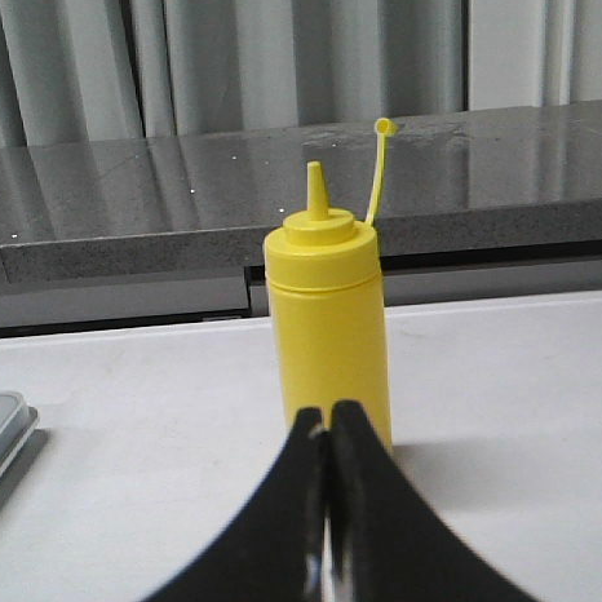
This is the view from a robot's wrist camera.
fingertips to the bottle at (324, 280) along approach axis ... 19.5 centimetres
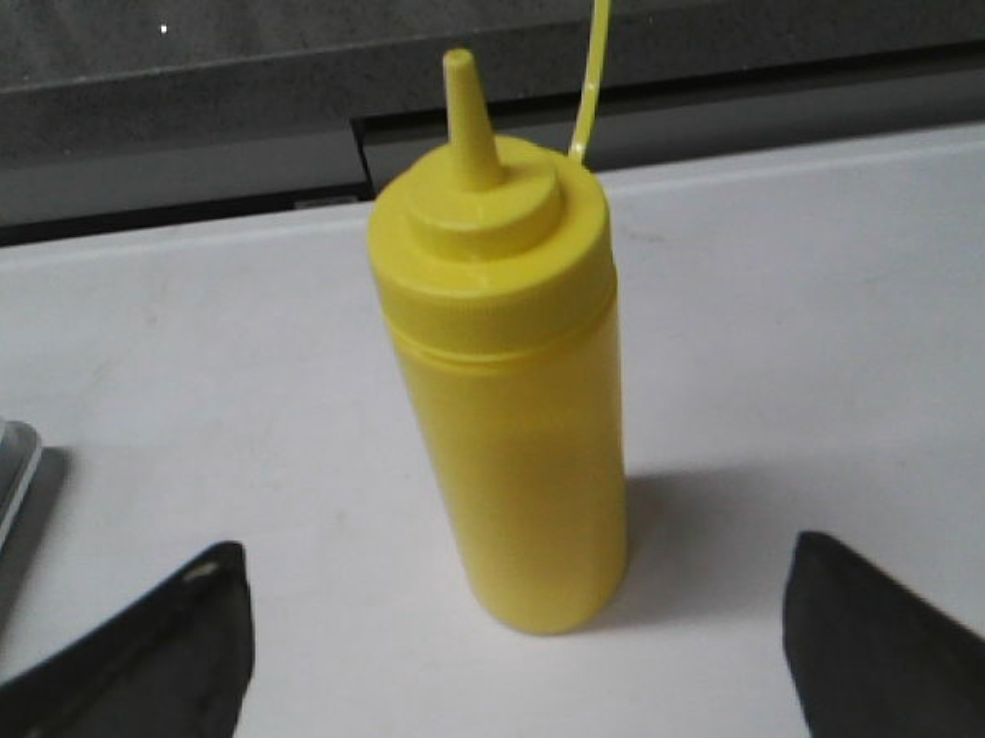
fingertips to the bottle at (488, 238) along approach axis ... 8.2 centimetres
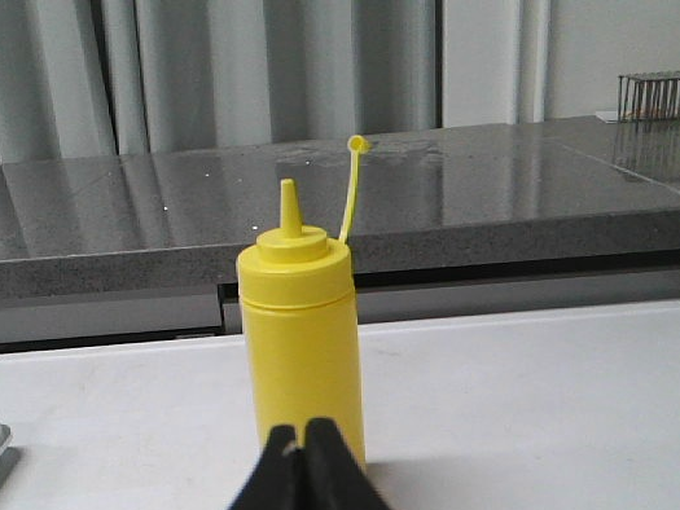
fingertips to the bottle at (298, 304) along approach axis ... 19.5 centimetres
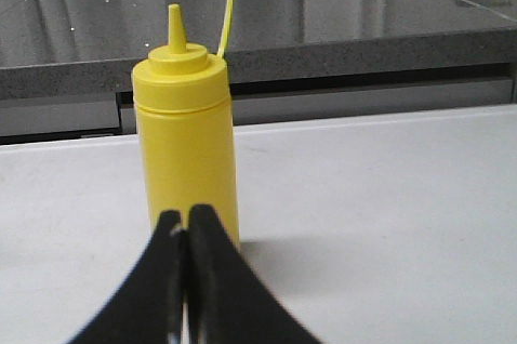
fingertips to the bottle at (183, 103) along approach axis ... 19.5 centimetres
